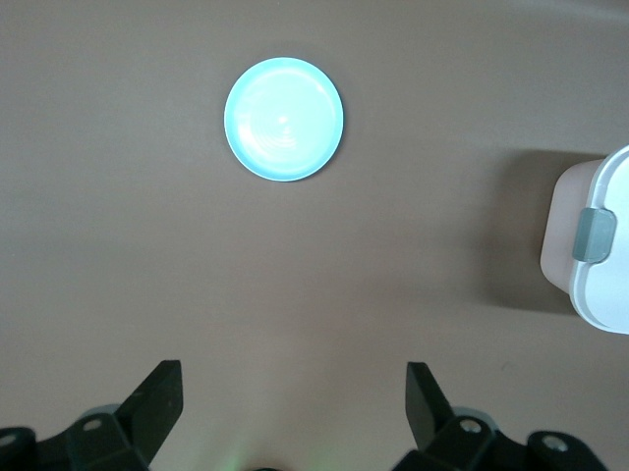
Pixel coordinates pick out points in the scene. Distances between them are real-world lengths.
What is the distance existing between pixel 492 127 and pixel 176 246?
0.549m

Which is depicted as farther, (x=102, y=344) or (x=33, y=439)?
(x=102, y=344)

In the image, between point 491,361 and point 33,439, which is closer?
point 33,439

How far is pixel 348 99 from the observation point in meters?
0.593

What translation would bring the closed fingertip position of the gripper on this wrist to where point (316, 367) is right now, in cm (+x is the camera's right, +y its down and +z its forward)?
(0.9, 16.3, 50.6)

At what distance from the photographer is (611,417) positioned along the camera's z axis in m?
0.648

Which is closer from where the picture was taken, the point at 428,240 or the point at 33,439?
the point at 33,439

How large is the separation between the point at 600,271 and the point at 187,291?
1.997ft

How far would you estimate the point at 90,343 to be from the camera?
0.692 m

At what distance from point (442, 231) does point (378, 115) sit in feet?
0.693

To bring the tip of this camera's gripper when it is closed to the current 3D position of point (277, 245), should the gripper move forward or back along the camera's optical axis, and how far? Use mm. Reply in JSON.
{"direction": "forward", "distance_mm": 474}

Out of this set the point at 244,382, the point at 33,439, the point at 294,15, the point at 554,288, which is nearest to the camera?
the point at 33,439

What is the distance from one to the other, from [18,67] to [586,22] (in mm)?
885

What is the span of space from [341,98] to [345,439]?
0.592 m

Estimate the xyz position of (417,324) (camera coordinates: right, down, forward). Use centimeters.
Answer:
(16.9, 14.4, 64.5)

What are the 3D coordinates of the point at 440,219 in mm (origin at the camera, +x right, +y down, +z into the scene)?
(199, -33, 614)

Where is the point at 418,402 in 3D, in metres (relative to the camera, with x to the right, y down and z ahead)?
(0.035, 0.057, 0.132)

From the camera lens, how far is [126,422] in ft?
0.370

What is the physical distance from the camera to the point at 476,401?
0.661 m

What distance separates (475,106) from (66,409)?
0.904 metres

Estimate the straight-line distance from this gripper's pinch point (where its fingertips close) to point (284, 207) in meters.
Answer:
0.479

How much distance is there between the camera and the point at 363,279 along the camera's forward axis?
638 millimetres

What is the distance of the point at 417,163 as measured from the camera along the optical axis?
602 millimetres

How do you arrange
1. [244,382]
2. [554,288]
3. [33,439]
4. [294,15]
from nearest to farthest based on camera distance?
[33,439], [294,15], [554,288], [244,382]

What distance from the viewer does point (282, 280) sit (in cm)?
64.8

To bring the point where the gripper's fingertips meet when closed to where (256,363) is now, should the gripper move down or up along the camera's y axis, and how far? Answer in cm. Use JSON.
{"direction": "down", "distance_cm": 15.8}

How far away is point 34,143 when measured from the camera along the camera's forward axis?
0.638m
